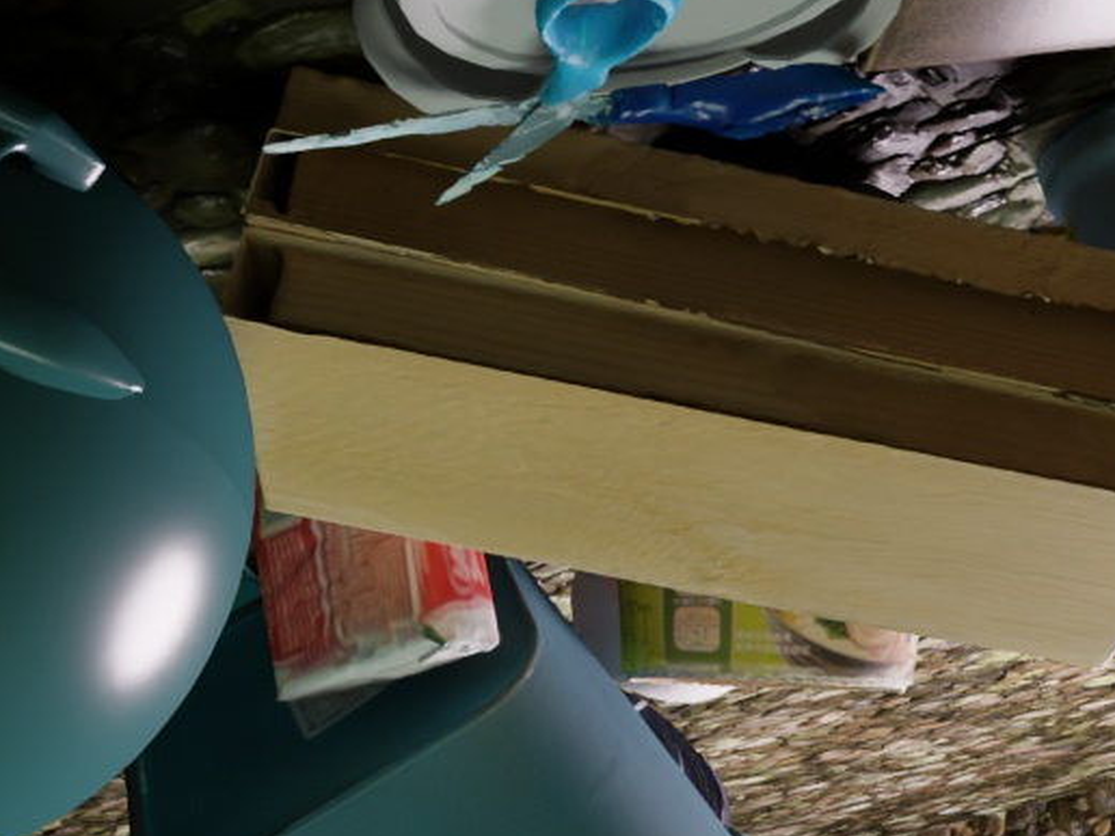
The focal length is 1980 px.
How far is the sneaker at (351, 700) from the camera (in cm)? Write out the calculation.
Edges: (255, 563), (730, 820)
Real span across the line of sight: about 24.1 cm
Apparent span = sqrt((730 - 255)^2 + (820 - 563)^2) = 540 px
Depth = focal length * real span / apparent span = 1980 * 24.1 / 540 = 88.4 cm
